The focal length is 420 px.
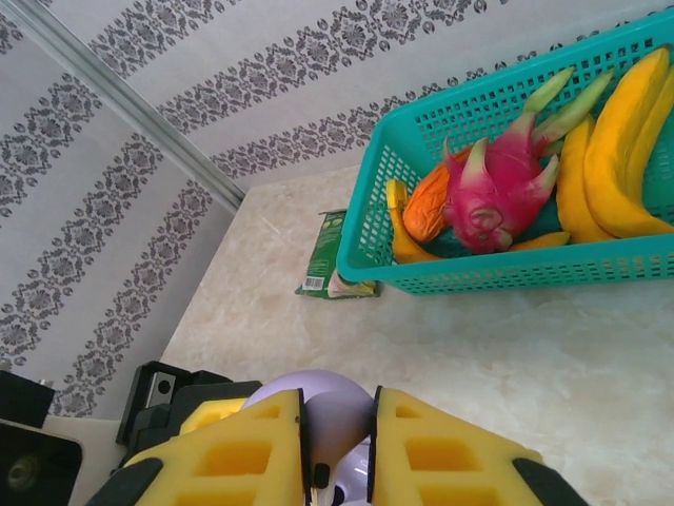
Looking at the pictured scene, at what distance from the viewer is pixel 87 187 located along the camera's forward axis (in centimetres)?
70.3

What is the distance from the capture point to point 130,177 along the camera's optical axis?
29.87 inches

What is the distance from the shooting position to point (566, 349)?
0.370 meters

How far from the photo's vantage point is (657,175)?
1.329 feet

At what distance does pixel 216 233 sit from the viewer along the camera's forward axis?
2.942 ft

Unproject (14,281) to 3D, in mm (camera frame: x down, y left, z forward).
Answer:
(37, 488, 618)

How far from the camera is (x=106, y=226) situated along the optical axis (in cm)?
72.5

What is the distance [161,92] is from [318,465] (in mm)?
777

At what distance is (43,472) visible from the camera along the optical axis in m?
0.126

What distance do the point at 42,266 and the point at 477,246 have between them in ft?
2.132

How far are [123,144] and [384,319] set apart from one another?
58.5cm

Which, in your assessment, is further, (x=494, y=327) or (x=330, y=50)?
(x=330, y=50)

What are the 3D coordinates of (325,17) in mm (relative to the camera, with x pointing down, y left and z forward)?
(-295, 14, 506)

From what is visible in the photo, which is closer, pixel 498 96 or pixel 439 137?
pixel 498 96

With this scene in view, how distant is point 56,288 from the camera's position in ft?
2.167

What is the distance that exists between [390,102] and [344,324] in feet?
1.034

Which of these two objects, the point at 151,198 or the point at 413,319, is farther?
the point at 151,198
